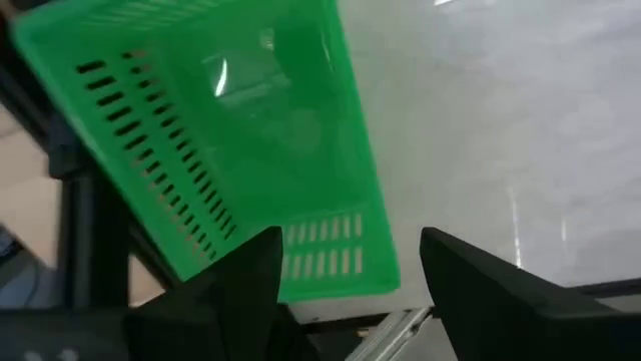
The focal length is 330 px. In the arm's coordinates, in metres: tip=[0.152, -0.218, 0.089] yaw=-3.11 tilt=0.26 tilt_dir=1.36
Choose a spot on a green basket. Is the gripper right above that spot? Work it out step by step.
Green basket: at (235, 130)
Going straight down, the gripper lands at: (351, 120)
Offset right in the picture ≈ -0.072 m
Offset up in the picture ≈ -0.012 m
Picture right, in the arm's axes = (cos(yaw), sin(yaw)) = (cos(-3.11), sin(-3.11)) = (-1.000, -0.032)
Picture up, in the arm's axes = (-sin(yaw), cos(yaw)) = (0.032, -1.000)
Move = offset right × picture right + offset up × picture up = -0.072 × (-1.000, -0.032) + (-0.012) × (0.032, -1.000) = (0.072, 0.014) m
Goal = tip + move = (0.152, -0.218) + (0.072, 0.014) = (0.224, -0.204) m
Distance to move = √(0.072² + 0.014²) = 0.073 m
Lined up (within 0.02 m)? 0.073 ≥ 0.02, so no
